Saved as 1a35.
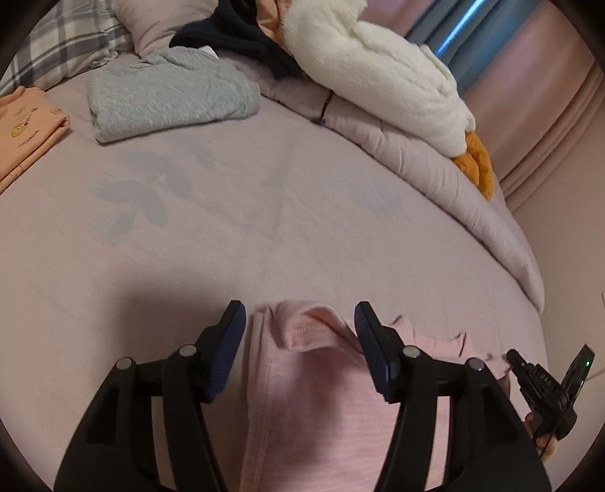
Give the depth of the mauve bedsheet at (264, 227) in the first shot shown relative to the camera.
7.6 inches
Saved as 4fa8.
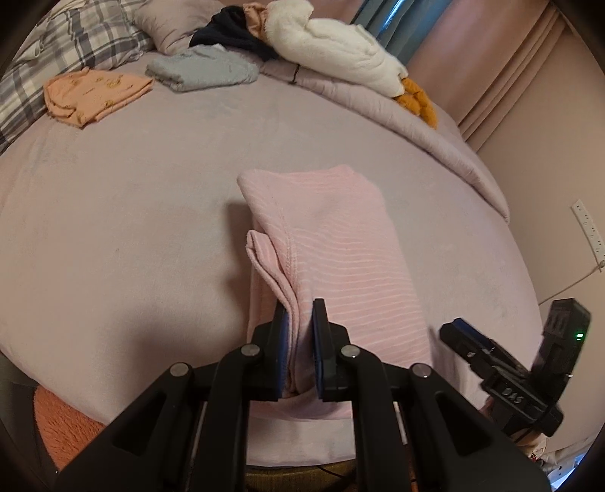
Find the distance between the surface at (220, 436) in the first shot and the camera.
3.7 inches
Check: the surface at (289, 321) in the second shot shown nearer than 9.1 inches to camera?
Yes
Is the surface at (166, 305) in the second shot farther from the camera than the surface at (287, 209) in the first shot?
No
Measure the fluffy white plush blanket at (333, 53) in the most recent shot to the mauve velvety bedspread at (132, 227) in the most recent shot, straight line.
23.6 inches
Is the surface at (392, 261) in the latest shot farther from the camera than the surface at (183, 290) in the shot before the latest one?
Yes
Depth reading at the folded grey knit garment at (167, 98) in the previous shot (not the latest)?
7.5 inches
